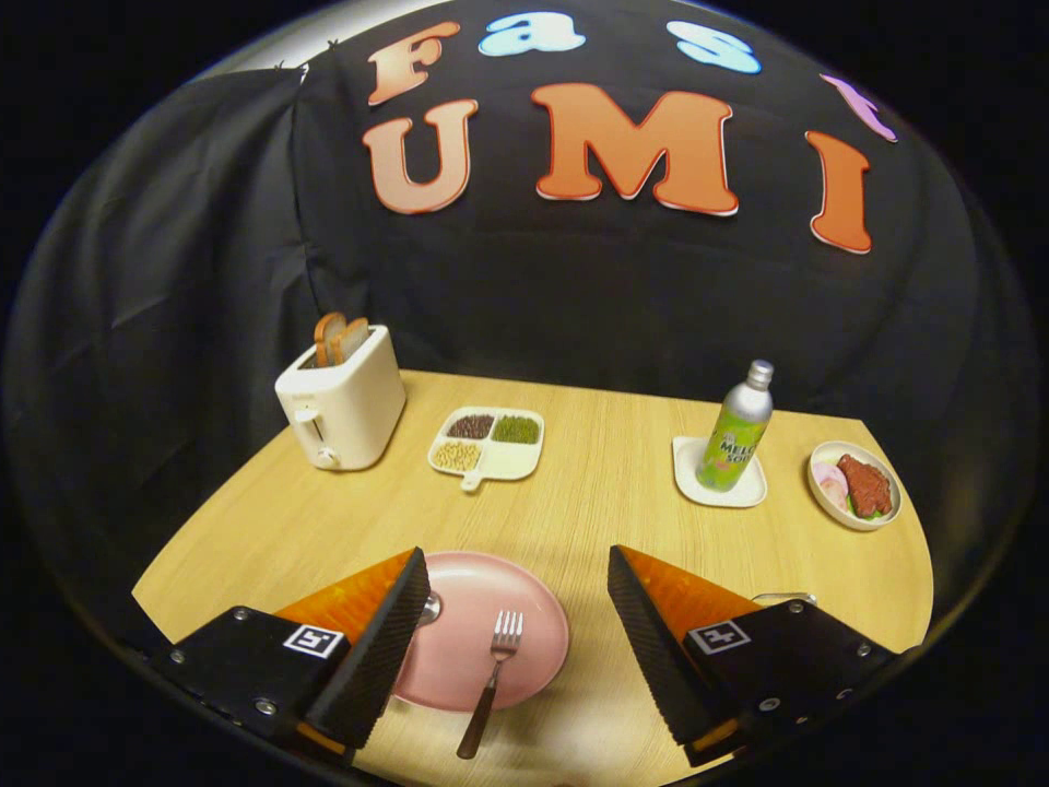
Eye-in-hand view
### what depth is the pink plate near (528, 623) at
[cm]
Approx. 27.9 centimeters.

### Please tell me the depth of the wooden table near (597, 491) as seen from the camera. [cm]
Approx. 45.2 centimeters.

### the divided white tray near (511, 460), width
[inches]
Approx. 6.5 inches.

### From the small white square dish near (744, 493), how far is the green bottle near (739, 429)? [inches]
Approx. 5.1 inches.

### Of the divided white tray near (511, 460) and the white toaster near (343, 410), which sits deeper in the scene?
The divided white tray.

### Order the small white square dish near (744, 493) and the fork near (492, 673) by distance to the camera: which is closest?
The fork.

